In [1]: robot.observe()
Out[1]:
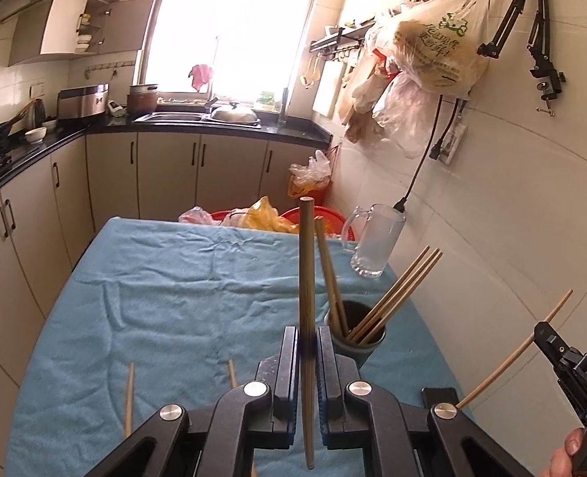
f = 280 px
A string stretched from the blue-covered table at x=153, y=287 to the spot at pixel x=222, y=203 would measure 119.5 cm.
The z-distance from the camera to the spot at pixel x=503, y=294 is 42.6 cm.
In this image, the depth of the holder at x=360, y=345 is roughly 30.6 cm.
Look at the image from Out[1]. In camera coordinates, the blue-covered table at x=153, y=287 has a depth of 43.0 cm.
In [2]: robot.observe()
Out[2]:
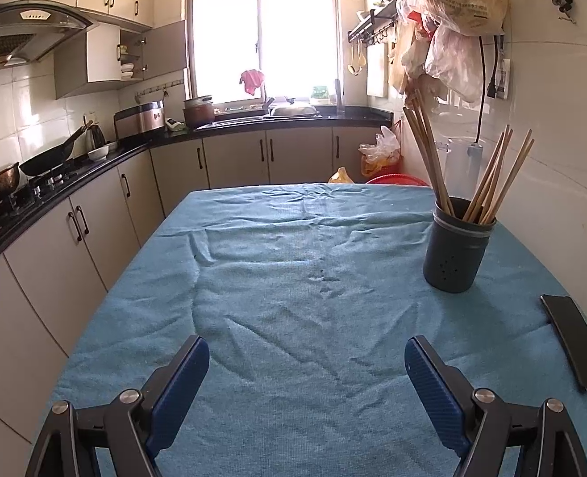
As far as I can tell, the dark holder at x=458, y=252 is 27.6 cm from the camera.
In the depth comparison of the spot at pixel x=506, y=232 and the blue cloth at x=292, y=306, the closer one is the blue cloth at x=292, y=306.
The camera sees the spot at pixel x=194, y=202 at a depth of 59.3 cm.
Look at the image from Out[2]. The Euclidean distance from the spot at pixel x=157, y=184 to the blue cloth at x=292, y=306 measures 159.3 cm.
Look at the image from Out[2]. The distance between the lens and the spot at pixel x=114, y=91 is 163.3 cm.
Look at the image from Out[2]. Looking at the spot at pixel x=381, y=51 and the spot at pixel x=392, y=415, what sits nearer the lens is the spot at pixel x=392, y=415.
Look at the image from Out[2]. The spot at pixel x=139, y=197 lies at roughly 136.5 cm from the camera.
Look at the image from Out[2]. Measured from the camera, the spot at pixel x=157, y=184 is 157.3 cm away.
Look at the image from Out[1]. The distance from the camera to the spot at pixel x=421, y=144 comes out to 68.1 cm.
